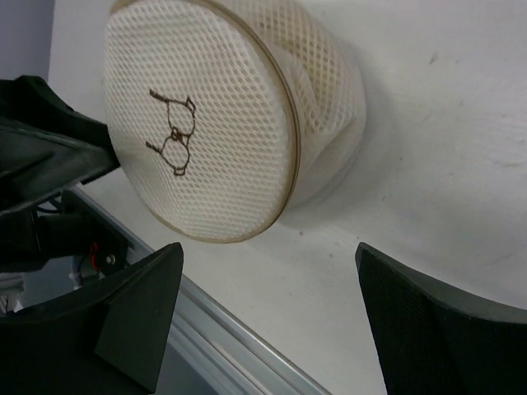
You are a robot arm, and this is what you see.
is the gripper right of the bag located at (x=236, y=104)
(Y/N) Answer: Y
